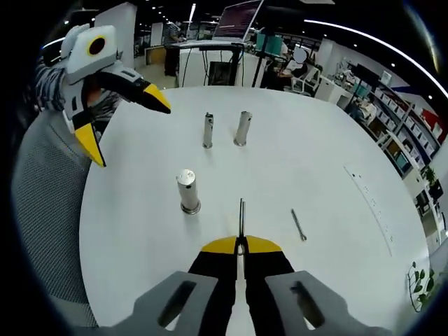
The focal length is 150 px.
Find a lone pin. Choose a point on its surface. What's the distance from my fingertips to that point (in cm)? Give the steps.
Where the fingertips would meet: pixel (237, 238), depth ≈ 12.5 cm
Lone pin: pixel (187, 190), depth ≈ 14.1 cm
Ahead = object depth − fingertip depth = 14.1 − 12.5 = 1.6 cm
Right of the fingertips ≈ -4.9 cm
Down from the fingertips ≈ -4.3 cm
Total distance = √(ahead² + right² + down²) = √(1.6² + (-4.9)² + (-4.3)²) = 6.7 cm
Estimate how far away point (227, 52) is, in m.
1.499
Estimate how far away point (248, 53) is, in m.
1.713
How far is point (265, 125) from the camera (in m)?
0.345
